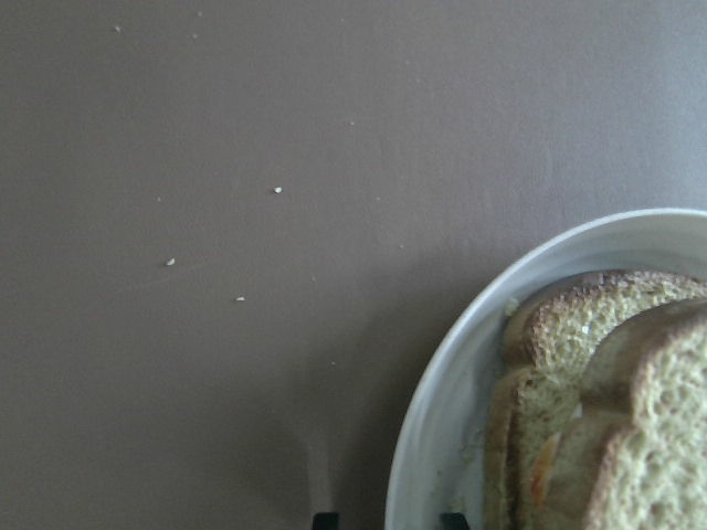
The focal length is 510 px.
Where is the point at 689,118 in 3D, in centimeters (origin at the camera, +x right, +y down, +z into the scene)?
(13.6, -6.1, 20.7)

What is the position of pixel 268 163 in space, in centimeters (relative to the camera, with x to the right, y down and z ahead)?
(-2.9, -3.5, 17.3)

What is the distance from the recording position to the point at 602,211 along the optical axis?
7.71 inches

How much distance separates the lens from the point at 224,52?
0.568ft

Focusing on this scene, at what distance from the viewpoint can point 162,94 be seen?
0.17m

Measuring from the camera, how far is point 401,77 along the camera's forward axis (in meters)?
0.18

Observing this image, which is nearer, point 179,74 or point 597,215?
point 179,74

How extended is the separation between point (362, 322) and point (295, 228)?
0.04m

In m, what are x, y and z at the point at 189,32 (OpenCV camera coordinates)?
(-0.055, -0.079, 0.172)

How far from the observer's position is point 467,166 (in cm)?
18.7

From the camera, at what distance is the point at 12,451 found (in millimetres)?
151

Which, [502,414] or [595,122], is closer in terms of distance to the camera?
[502,414]

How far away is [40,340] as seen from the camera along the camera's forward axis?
0.509 feet

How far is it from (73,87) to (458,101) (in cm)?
13.0

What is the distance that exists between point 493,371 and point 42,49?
0.18 m

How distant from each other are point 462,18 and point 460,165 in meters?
0.06

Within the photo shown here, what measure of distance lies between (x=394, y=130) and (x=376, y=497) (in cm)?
12.6

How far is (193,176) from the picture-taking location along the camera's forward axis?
168 mm

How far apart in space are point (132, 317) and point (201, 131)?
6.4 cm

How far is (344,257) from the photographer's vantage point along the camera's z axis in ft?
0.57
